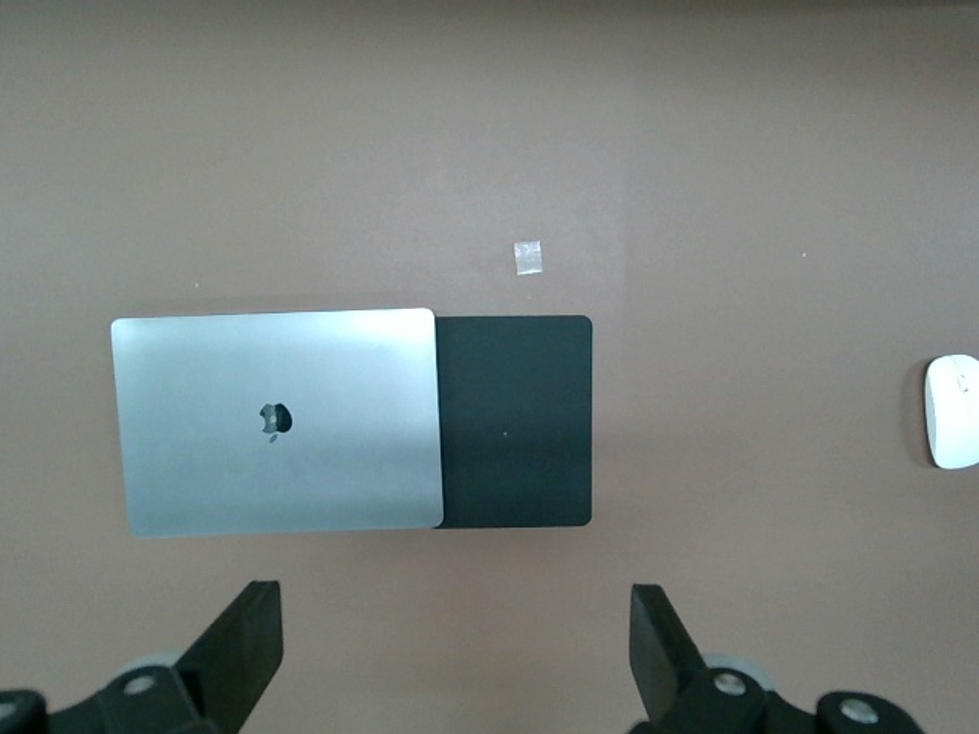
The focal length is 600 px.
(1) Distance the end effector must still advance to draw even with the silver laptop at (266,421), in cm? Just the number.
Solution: 39.3
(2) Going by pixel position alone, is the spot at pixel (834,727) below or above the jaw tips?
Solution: Below
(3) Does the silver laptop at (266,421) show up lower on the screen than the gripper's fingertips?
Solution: No
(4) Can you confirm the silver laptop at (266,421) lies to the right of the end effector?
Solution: No
